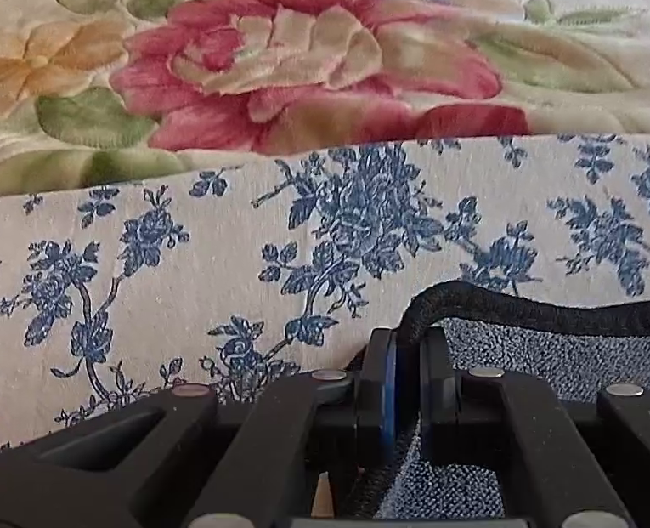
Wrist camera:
### Compute the depth of the surface at (105, 210) in camera coordinates. [cm] Reply in plain English.
Roughly 27.2 cm.

### Camera distance of the surface at (528, 50)? [cm] Reply in plain English.
That's 41.4 cm.

### distance from the surface at (251, 16) to the surface at (616, 176)? [cm] Reply in plain English.
Close to 31.7 cm.

### Is the camera more than 20 cm away from the surface at (417, 146)?
Yes

### Identify whichever of the surface at (369, 275) and the surface at (251, 16) lies farther from the camera. Reply in plain English.
It would be the surface at (251, 16).

